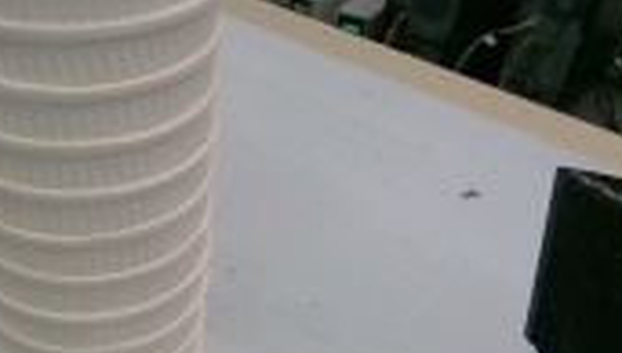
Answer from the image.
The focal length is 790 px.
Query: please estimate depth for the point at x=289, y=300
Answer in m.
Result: 0.322 metres.
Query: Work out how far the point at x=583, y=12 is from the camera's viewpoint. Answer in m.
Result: Somewhere near 1.711 metres.
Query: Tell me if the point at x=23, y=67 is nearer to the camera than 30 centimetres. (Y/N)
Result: Y
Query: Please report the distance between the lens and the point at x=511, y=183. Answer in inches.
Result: 16.2 inches or so.
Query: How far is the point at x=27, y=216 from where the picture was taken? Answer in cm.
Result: I'd say 20.1 centimetres.
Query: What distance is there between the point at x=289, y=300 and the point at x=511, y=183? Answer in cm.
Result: Roughly 14.5 centimetres in a straight line.
